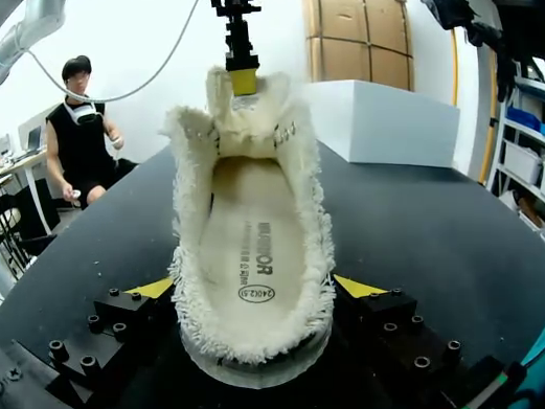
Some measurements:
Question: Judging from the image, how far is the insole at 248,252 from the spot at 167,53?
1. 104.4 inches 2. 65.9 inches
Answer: 2.

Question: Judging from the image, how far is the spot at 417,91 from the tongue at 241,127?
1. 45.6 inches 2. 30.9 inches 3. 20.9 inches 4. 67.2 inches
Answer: 4.

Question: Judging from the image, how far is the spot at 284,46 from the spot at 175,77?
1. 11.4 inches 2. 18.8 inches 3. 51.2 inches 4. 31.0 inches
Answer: 4.

